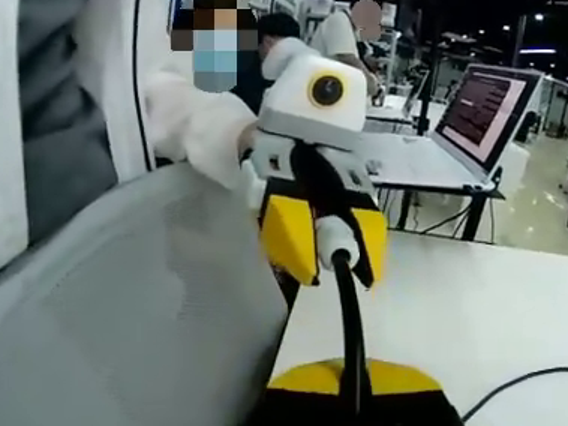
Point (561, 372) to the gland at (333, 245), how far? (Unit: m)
0.428
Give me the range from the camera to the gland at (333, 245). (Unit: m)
0.147
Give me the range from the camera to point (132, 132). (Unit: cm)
29.7
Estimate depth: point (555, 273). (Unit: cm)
47.7
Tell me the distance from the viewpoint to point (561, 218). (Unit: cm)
245.3
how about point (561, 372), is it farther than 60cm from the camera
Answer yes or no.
No.
